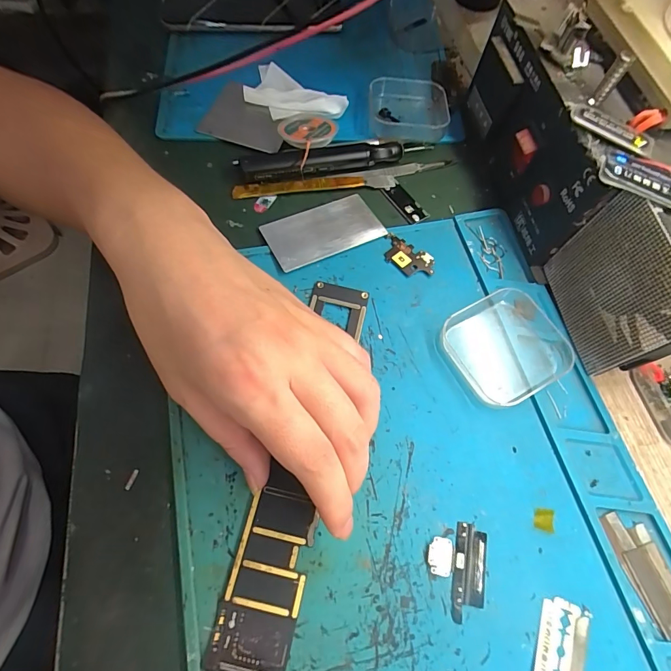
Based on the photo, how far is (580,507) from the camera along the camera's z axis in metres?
0.212

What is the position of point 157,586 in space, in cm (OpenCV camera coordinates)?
(-8.5, 12.0, 18.8)

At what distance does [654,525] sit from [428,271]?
188 millimetres

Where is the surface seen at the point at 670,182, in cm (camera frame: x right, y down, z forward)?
(15.9, -7.3, 18.7)

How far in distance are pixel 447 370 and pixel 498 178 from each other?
0.146m

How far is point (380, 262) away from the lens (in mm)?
267

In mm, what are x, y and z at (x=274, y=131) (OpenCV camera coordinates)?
(-46, -152, 294)

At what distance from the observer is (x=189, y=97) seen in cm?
32.3

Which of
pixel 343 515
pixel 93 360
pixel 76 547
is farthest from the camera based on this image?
pixel 93 360

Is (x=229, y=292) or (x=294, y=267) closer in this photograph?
(x=229, y=292)

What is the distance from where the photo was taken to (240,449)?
19.0 cm

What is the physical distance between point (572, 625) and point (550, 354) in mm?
140

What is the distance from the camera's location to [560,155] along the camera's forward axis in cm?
22.1

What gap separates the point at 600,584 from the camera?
0.651 feet

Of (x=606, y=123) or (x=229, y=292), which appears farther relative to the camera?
(x=606, y=123)

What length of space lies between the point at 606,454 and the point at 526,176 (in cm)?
17.5

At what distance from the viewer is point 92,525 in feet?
0.645

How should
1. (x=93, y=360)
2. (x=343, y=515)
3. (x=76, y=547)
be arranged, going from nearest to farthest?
(x=343, y=515) → (x=76, y=547) → (x=93, y=360)

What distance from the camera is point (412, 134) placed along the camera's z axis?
29.5cm

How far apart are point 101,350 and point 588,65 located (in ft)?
1.074

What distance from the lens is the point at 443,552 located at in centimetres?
19.7

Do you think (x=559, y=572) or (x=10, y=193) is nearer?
(x=559, y=572)

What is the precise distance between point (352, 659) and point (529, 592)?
0.301 ft
